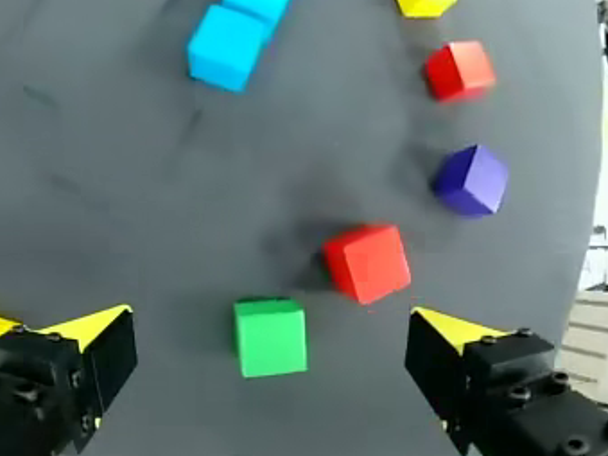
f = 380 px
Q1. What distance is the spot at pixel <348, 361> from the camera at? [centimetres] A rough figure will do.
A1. 21

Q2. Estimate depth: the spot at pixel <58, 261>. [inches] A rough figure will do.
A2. 6

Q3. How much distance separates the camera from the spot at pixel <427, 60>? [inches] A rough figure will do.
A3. 9

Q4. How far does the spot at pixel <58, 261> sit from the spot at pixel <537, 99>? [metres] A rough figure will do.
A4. 0.35

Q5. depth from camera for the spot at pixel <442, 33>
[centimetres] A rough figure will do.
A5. 23

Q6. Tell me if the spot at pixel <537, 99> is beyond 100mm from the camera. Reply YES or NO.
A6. YES.

